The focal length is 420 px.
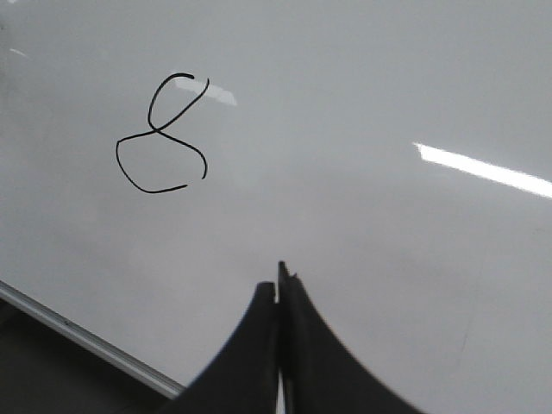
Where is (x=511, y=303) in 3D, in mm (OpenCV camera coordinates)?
(169, 75, 304)

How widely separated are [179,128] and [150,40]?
0.297 ft

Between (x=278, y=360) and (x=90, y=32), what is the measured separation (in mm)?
442

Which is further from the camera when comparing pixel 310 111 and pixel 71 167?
pixel 71 167

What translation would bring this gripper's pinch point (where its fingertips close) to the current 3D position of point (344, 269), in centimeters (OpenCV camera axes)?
(5.5, 2.7, 22.9)

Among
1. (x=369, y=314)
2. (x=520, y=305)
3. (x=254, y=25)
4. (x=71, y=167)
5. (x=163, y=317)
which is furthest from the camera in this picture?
(x=71, y=167)

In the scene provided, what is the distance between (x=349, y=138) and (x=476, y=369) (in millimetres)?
196

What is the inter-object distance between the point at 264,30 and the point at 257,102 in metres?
0.06

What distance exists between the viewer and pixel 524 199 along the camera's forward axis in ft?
0.98

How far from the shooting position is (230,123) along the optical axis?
0.38 meters

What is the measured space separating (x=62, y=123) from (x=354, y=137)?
308mm

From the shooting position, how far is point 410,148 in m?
0.32

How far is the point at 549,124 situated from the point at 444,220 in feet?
0.31

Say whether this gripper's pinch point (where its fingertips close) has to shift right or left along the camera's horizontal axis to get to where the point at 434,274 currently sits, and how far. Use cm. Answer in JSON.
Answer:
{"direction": "right", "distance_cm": 11.8}

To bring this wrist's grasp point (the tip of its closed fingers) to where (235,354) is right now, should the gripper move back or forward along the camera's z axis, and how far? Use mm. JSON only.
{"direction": "back", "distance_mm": 39}

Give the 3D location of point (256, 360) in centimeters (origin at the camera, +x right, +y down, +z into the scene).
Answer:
(-0.3, 2.9, 7.6)

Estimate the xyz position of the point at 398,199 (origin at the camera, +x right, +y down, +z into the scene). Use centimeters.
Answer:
(9.7, 0.2, 32.9)

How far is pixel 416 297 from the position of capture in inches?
12.82

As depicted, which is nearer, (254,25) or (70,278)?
(254,25)

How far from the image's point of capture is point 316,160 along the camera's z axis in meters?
0.35

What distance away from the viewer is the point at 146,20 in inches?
16.10

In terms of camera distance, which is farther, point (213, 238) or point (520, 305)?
point (213, 238)

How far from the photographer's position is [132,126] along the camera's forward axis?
42.0 cm

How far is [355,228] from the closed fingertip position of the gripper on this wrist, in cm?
23.4

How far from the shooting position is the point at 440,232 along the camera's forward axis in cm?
31.9

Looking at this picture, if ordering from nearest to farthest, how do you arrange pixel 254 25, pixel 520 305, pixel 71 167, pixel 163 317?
pixel 520 305, pixel 254 25, pixel 163 317, pixel 71 167

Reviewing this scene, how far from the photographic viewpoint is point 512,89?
29.9 centimetres
